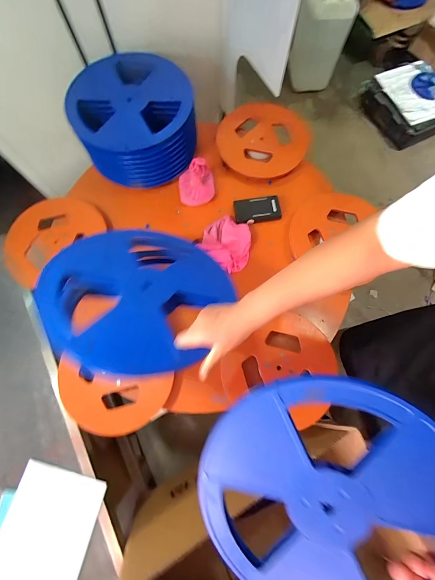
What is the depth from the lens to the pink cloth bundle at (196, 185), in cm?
74.8
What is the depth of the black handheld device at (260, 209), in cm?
76.3
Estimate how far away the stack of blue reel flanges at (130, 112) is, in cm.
74.5
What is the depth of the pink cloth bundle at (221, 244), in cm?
74.5
